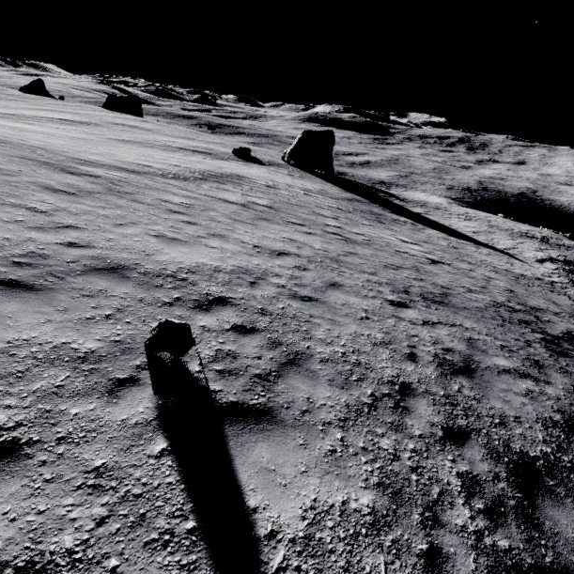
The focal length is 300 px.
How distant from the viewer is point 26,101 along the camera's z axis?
7753 cm

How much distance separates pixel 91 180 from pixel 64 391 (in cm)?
1013

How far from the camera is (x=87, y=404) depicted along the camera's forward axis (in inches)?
139

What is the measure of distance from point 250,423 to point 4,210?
746cm

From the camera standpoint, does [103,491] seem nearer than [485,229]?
Yes

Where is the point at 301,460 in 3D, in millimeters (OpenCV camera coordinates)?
(176, 2207, 3865)

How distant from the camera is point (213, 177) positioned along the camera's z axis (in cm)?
2042

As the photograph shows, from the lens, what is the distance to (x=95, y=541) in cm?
253

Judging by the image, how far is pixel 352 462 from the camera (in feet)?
13.5

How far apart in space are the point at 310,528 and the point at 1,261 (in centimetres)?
631

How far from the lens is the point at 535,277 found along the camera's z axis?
22.7 m

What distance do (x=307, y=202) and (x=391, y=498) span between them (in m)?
19.2

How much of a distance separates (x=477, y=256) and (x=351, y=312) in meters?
20.0

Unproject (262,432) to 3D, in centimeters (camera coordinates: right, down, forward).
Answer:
(-33, 193, 403)

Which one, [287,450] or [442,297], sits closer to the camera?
[287,450]

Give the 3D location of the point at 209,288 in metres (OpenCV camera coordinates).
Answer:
(-1.76, 0.04, 6.74)

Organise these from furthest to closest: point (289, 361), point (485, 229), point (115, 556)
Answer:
point (485, 229)
point (289, 361)
point (115, 556)

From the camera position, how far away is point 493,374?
7.51m

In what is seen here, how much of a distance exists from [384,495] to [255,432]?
180cm

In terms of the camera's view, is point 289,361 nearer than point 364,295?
Yes

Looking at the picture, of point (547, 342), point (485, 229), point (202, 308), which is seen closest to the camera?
point (202, 308)

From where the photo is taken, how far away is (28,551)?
2.35 meters

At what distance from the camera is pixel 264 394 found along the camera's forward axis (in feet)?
15.2
